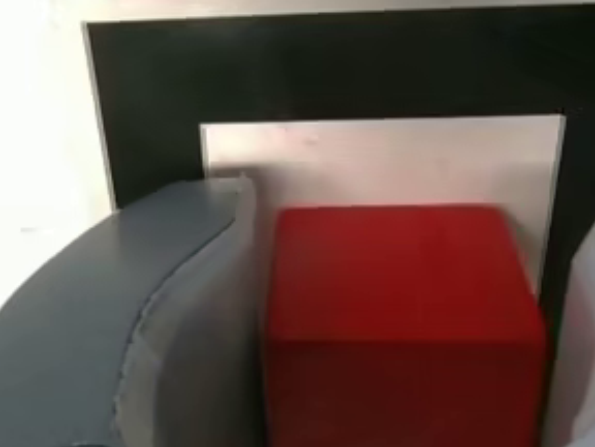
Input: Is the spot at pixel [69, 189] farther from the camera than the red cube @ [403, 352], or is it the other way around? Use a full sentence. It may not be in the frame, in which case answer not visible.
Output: Ranking the spot at pixel [69, 189] and the red cube @ [403, 352] by depth, the farther comes out as the spot at pixel [69, 189].
